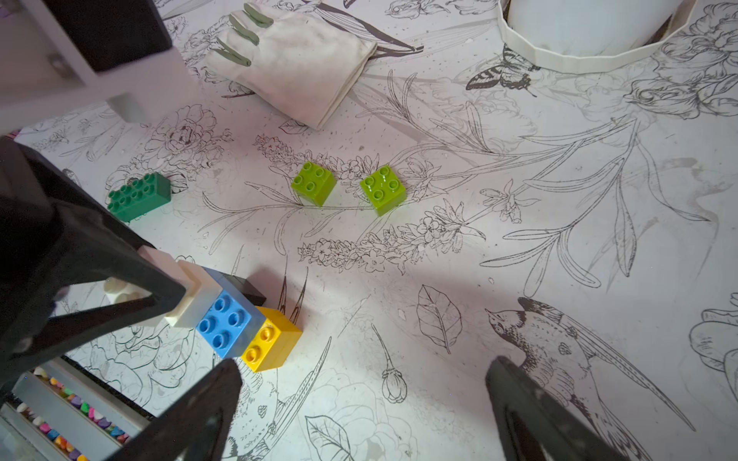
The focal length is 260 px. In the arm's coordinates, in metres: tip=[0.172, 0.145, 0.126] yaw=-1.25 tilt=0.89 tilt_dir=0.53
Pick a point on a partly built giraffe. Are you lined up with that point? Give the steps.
Partly built giraffe: pixel (235, 319)
Spot straight below the gripper: (401, 358)
Gap right in the picture ~ -0.106 m
Gap up in the picture ~ 0.023 m
Picture right, in the arm's axes = (cos(yaw), sin(yaw)) = (cos(-1.25), sin(-1.25)) = (0.315, -0.949)
Picture up, in the arm's axes = (-sin(yaw), cos(yaw)) = (0.949, 0.315)
Move = gap right * picture right + gap up * picture up = -0.106 * (0.315, -0.949) + 0.023 * (0.949, 0.315) = (-0.012, 0.108) m
Target = tip + move = (0.172, 0.145) + (-0.012, 0.108) = (0.160, 0.253) m
Distance to move = sqrt((-0.012)**2 + 0.108**2) = 0.109 m
Lined up (within 0.02 m)? 0.109 >= 0.02, so no
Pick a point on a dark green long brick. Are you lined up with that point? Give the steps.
Dark green long brick: pixel (138, 195)
Spot straight below the gripper: (401, 358)
Gap right in the picture ~ -0.288 m
Gap up in the picture ~ 0.152 m
Picture right, in the arm's axes = (cos(yaw), sin(yaw)) = (cos(-1.25), sin(-1.25)) = (0.315, -0.949)
Picture up, in the arm's axes = (-sin(yaw), cos(yaw)) = (0.949, 0.315)
Move = gap right * picture right + gap up * picture up = -0.288 * (0.315, -0.949) + 0.152 * (0.949, 0.315) = (0.054, 0.321) m
Target = tip + move = (0.172, 0.145) + (0.054, 0.321) = (0.226, 0.466) m
Distance to move = sqrt(0.054**2 + 0.321**2) = 0.326 m
Lined up (within 0.02 m)? 0.326 >= 0.02, so no
